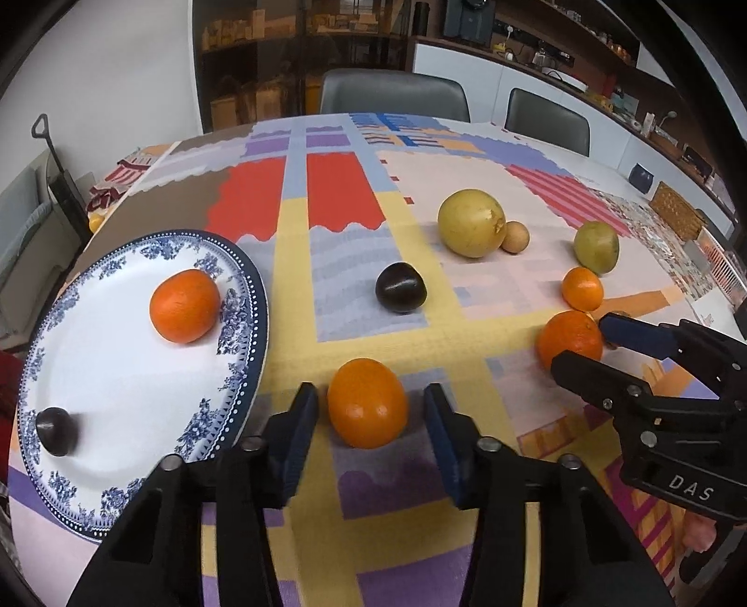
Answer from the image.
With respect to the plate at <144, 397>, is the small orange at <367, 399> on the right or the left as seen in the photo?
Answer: right
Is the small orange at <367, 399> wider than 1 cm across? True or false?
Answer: true
